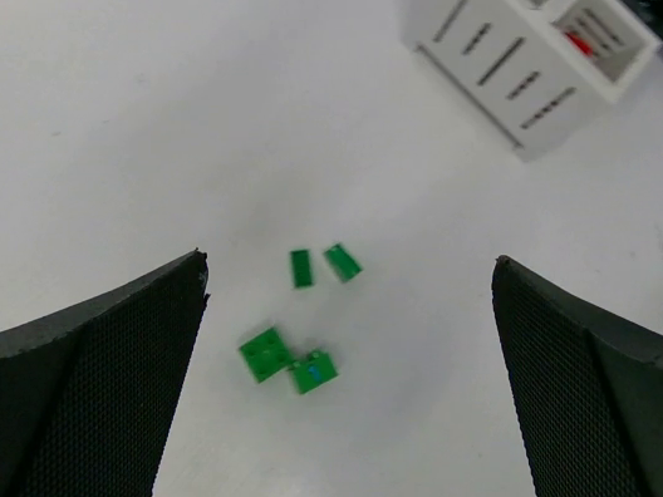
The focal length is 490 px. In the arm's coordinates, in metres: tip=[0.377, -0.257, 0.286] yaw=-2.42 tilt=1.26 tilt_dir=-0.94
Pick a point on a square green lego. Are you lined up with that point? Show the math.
Square green lego: pixel (266, 354)
Where the gripper would land if it went straight down: (273, 338)
Gap right in the image ≈ -0.005 m
Gap up in the image ≈ -0.012 m
Image right, in the arm's axes = (cos(yaw), sin(yaw)) = (cos(-2.42), sin(-2.42)) = (-0.751, -0.661)
Image up, in the arm's axes = (-sin(yaw), cos(yaw)) = (0.661, -0.751)
Move = gap right · image right + gap up · image up = -0.005 · (-0.751, -0.661) + (-0.012) · (0.661, -0.751) = (-0.004, 0.012) m
Goal = tip + move = (0.377, -0.257) + (-0.004, 0.012) = (0.373, -0.245) m
Length of the move = √((-0.004)² + 0.012²) = 0.013 m
Lined up (within 0.02 m)? 0.013 < 0.02, so yes
